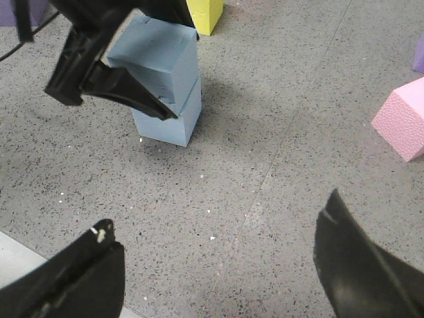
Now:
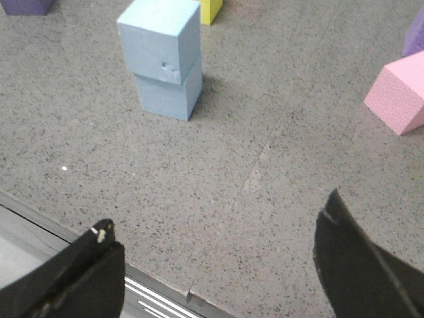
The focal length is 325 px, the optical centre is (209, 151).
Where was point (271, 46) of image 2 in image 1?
[274, 59]
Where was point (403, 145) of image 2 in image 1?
[412, 173]
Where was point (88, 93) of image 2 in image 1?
[83, 116]
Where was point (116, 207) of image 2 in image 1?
hidden
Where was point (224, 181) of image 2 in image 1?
[225, 215]
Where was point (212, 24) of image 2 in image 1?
[212, 35]
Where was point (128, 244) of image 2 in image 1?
[126, 286]
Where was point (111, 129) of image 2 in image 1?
[108, 157]
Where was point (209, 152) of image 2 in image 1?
[209, 181]
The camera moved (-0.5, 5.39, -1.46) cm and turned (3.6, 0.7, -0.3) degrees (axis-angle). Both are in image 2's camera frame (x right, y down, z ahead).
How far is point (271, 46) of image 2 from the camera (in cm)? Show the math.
Match in image 1: (274, 59)
Lens distortion: small
Corrected for the turn = (274, 59) rotated by (-3.6, -0.7, 0.3) degrees = (269, 81)
Shift in y = 81 - 46 = 35 px
Pixels from centre = 81 - 151 = -70 px
Depth = (focal length * move down - pixels from centre * move ahead) / shift = (325 * 5.39 - (-70) * (-1.46)) / 35 = (1751.75 - 102.2) / 35 = 1649.55 / 35 = 47.1 cm
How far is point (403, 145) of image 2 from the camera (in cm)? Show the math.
Match in image 1: (412, 173)
Lens distortion: small
Corrected for the turn = (412, 173) rotated by (-3.6, -0.7, 0.3) degrees = (408, 194)
Shift in y = 194 - 145 = 49 px
Pixels from centre = 194 - 151 = 43 px
Depth = (focal length * move down - pixels from centre * move ahead) / shift = (325 * 5.39 - 43 * (-1.46)) / 49 = (1751.75 - (-62.78)) / 49 = 1814.53 / 49 = 37.0 cm
